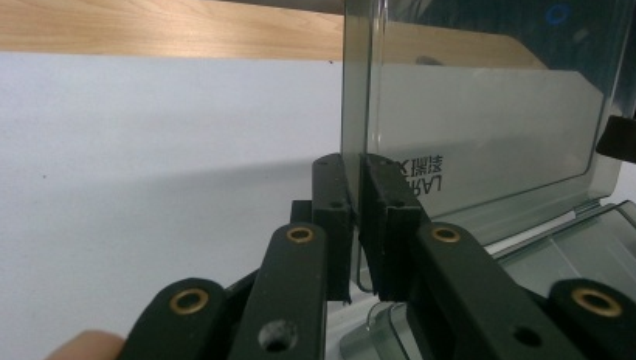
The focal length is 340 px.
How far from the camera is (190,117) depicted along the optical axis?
0.167 meters

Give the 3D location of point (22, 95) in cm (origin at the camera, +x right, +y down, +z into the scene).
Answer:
(-12.6, -3.6, 14.1)

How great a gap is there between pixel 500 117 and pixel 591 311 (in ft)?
0.386

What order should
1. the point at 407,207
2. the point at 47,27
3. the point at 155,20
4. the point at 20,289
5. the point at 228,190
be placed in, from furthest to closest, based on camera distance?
the point at 155,20
the point at 47,27
the point at 228,190
the point at 20,289
the point at 407,207

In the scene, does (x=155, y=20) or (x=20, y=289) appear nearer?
(x=20, y=289)

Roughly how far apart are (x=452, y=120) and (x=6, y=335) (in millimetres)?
163

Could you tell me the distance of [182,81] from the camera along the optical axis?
17.9 centimetres

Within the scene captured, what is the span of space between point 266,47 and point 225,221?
172 mm

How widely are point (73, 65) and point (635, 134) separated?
299 mm

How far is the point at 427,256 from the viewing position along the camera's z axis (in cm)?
6.7

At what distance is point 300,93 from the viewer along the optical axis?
8.22 inches

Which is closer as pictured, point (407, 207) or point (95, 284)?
point (407, 207)

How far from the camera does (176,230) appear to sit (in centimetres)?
13.2

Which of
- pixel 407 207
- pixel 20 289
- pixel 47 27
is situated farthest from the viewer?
pixel 47 27

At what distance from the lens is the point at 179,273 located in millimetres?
123

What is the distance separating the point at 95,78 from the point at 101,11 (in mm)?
92

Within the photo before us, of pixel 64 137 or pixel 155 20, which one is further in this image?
pixel 155 20

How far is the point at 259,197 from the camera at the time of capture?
0.507 feet

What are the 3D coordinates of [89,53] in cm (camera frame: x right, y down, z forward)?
(-13.5, -7.5, 19.5)

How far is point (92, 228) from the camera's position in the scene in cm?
12.1

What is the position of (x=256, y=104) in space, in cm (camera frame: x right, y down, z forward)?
(-3.5, -4.3, 18.9)

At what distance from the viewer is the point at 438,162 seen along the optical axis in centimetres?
13.8

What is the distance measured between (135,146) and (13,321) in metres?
0.075
